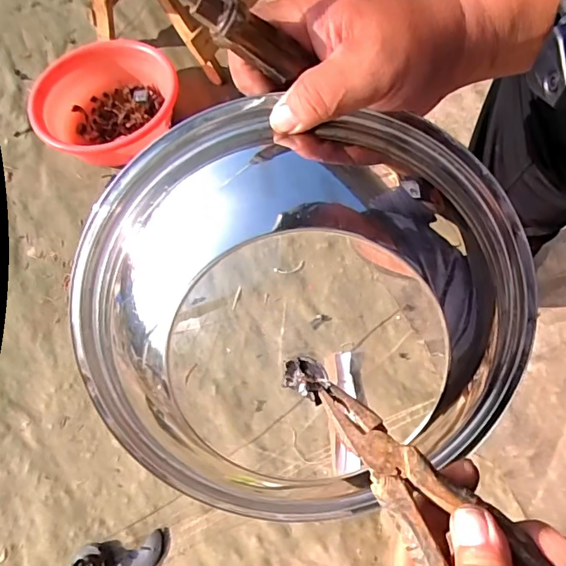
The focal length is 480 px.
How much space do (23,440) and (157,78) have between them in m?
0.69

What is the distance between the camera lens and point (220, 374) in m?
0.71

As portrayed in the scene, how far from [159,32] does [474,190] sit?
0.91 metres

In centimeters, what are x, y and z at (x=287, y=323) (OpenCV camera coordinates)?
(0.7, 6.1, 71.9)

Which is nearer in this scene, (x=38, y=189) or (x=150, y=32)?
(x=38, y=189)

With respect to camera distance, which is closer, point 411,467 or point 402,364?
point 411,467

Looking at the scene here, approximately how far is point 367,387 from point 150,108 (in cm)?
63.6

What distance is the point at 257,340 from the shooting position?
28.47 inches

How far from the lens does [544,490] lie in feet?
2.00

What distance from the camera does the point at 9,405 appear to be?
27.99 inches

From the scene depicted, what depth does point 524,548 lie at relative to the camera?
211mm

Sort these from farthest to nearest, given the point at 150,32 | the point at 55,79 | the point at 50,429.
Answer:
the point at 150,32 > the point at 55,79 > the point at 50,429

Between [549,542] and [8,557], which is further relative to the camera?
[8,557]

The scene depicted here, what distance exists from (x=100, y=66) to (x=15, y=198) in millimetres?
290

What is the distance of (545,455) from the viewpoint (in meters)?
0.63

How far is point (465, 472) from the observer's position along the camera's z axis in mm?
237

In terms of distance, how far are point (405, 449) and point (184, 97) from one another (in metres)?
0.77

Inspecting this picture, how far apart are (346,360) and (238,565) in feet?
0.99

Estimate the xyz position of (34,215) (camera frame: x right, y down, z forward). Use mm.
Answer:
(-439, -120, 846)

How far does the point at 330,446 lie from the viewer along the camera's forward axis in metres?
0.64

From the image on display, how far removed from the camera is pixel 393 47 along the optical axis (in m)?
0.23

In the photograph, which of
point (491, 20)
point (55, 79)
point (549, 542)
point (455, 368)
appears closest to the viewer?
point (549, 542)

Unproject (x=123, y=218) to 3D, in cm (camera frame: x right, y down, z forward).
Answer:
(-9.4, -3.8, 28.3)
